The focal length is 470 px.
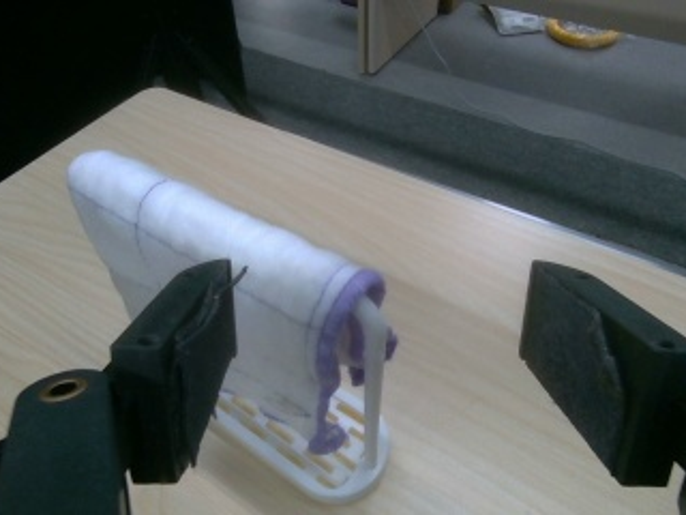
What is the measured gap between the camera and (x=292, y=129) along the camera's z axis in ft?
5.097

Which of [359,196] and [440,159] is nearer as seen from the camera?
[359,196]

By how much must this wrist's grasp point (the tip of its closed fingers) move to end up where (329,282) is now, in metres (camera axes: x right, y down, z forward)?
(-0.011, 0.001, 0.035)

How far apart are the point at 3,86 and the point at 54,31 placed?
0.599 feet

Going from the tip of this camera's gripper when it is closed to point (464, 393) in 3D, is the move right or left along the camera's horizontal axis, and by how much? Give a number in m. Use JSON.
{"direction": "right", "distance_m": 0.078}

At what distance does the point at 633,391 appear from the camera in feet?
0.230

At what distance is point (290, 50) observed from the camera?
6.154ft

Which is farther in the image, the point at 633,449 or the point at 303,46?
the point at 303,46

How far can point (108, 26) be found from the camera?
1.220m

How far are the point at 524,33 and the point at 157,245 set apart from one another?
2.074 metres

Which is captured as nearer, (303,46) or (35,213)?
(35,213)

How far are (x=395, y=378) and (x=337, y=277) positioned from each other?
0.207 meters

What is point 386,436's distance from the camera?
0.287 meters

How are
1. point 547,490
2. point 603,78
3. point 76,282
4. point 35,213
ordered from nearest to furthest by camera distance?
point 547,490, point 76,282, point 35,213, point 603,78

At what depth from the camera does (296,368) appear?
179mm

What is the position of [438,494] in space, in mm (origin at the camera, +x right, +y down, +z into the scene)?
(59, 146, 287)

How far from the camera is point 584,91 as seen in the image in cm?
161.9

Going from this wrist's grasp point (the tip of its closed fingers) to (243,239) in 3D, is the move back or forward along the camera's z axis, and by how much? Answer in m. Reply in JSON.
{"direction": "forward", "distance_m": 0.046}

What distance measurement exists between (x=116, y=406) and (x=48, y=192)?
1.647ft

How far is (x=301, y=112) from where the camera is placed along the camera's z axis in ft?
5.270

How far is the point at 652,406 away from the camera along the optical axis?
6.8 cm

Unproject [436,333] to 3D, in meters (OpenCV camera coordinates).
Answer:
(0.071, 0.058, 0.357)

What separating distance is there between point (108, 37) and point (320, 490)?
1359mm

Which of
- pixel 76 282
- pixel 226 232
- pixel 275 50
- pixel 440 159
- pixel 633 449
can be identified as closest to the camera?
pixel 633 449

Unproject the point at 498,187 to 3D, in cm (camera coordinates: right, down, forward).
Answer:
(44.6, -20.0, 134.4)

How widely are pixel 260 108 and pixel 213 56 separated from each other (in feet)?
0.893

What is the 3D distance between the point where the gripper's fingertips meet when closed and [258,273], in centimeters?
5.5
